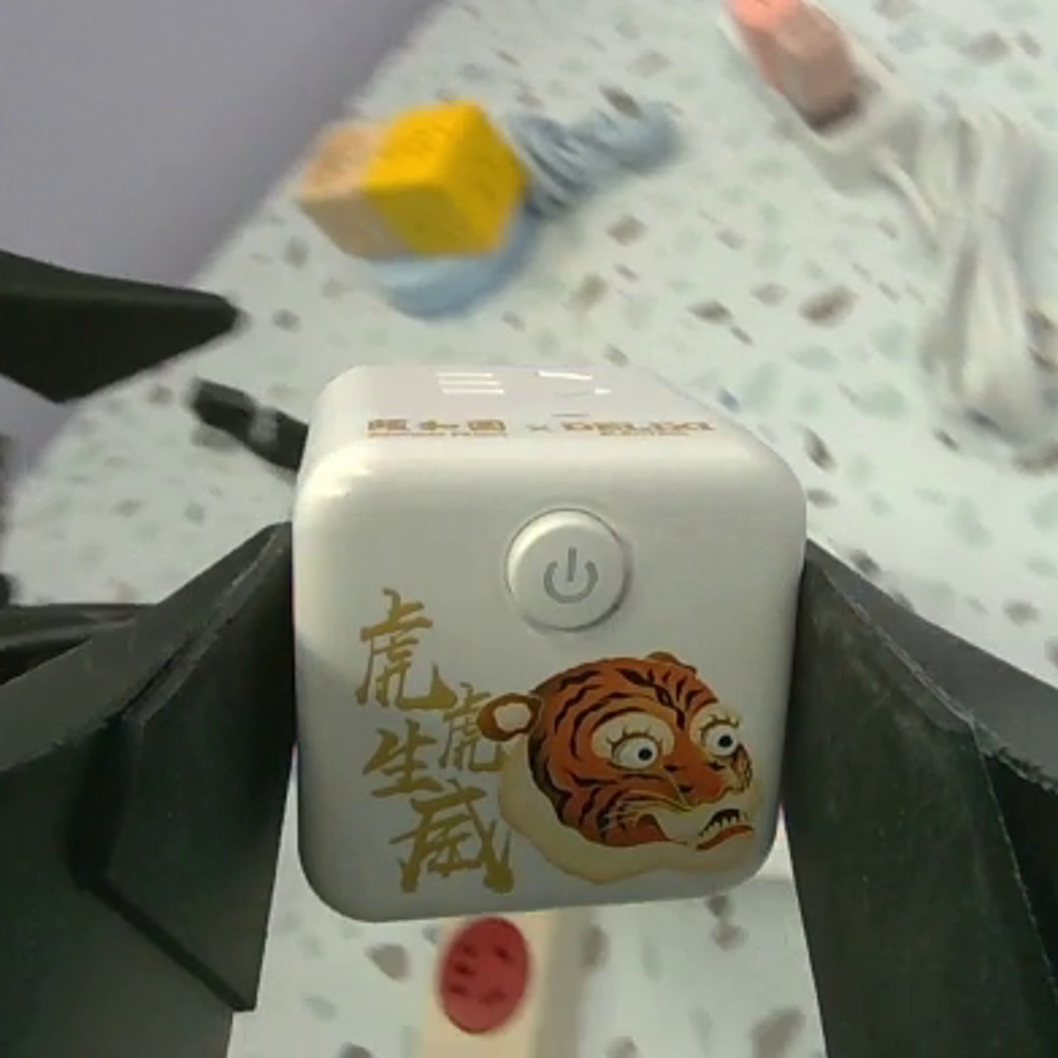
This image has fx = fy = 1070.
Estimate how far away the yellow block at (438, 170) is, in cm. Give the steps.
Real size ≈ 8.8 cm
Opposite edges: (396, 121), (499, 242)
Size in the image = √((499 − 396)² + (242 − 121)²) = 159 px
Distance = focal length × real size / size in the image = 1070 × 8.8 / 159 = 59.2 cm
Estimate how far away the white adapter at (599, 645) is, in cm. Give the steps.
Real size ≈ 5.4 cm
Opposite edges: (298, 642), (790, 648)
Size in the image = √((790 − 298)² + (648 − 642)²) = 492 px
Distance = focal length × real size / size in the image = 1070 × 5.4 / 492 = 11.7 cm
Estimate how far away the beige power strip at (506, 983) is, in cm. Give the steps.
Real size ≈ 5.3 cm
Opposite edges: (431, 983), (583, 983)
Size in the image = 583 − 431 = 152 px
Distance = focal length × real size / size in the image = 1070 × 5.3 / 152 = 37.3 cm
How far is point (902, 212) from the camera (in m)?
0.501
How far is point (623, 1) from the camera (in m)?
0.726
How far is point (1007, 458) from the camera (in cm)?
40.6
